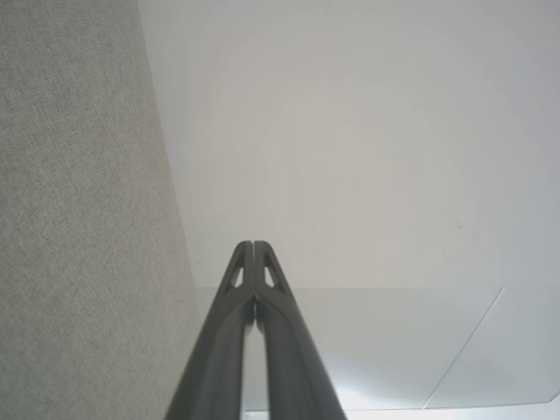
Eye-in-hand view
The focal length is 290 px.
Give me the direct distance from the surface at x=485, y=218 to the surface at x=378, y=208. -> 19.8 centimetres
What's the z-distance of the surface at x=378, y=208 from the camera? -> 50.4 centimetres
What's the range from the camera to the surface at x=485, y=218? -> 52.6 centimetres
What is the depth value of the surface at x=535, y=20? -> 38.5 centimetres
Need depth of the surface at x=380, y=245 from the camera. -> 54.1 centimetres
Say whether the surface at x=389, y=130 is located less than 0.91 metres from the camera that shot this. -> yes
